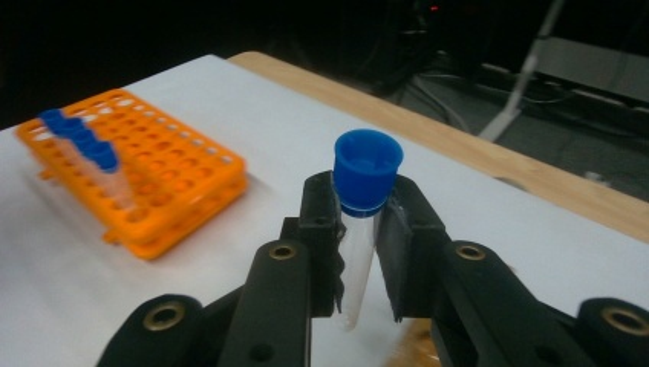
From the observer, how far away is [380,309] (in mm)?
266

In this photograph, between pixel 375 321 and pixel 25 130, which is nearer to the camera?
pixel 375 321

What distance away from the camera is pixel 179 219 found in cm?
28.4

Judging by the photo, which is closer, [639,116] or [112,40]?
[112,40]

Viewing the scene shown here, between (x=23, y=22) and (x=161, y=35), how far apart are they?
0.389m

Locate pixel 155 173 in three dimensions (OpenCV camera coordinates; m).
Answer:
(-0.158, -0.009, 0.310)

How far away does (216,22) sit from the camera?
1328 millimetres

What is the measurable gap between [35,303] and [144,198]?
115 mm

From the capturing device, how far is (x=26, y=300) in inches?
10.53

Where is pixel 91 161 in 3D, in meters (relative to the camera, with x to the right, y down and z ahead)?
(-0.168, -0.016, 0.238)

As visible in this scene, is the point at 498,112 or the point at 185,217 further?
the point at 498,112

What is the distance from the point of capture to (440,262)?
7.2 centimetres

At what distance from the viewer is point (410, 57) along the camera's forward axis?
5.956ft

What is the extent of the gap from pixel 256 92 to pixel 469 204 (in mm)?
348

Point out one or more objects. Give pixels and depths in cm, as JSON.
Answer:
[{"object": "blue cap", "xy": [368, 164], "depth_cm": 7.8}]

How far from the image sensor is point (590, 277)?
289 millimetres

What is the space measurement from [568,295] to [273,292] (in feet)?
1.031

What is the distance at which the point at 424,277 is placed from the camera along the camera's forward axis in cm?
7.7
